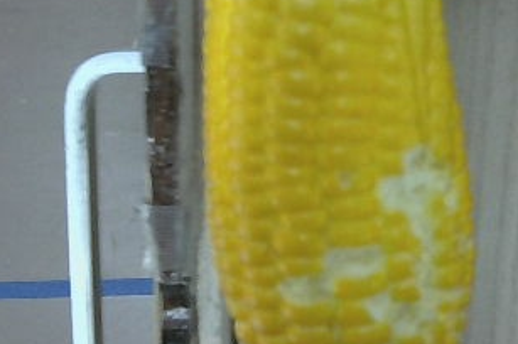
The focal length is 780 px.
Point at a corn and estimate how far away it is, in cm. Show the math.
Location: (338, 169)
Endpoints: (207, 125), (458, 106)
Size in the image = √((458 − 207)² + (125 − 106)²) = 252 px
Actual size ≈ 3.8 cm
Distance = focal length × actual size ÷ size in the image = 780 × 3.8 ÷ 252 = 11.8 cm
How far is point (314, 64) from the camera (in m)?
0.112
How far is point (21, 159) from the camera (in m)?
0.401
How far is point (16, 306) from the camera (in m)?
0.419
